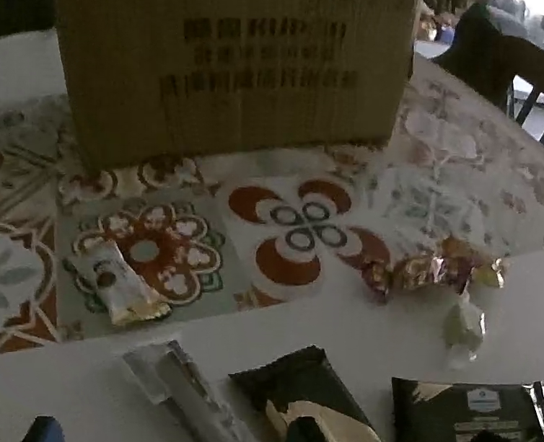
- Compute the norm of the vector from the white bar at pixel (118,283) to the black packet at pixel (475,416). Reply in plain English.
- Estimated: 6.5 inches.
- Could you estimate how far the black-and-gold bar at pixel (295,391) is from the camera? Reply in plain English.
- The depth is 6.2 inches.
- Can you tell if the white bar at pixel (118,283) is closer to the camera than the cardboard box at pixel (237,45)? (Y/N)
- Y
- State how much farther from the camera the spot at (209,74) is than the black packet at pixel (475,416). Reply in plain English.
- 3.8 inches.
- is the spot at (218,166) closer than 20 inches to the camera
(Y/N)
- Y
- Depth to the spot at (414,378), please. Reply in plain English.
- I'd estimate 7.1 inches.
- Please give distance of the cardboard box at pixel (237,45) from the silver-and-white stick packet at pixel (208,434). Reply in plain English.
- Estimated: 8.1 inches.
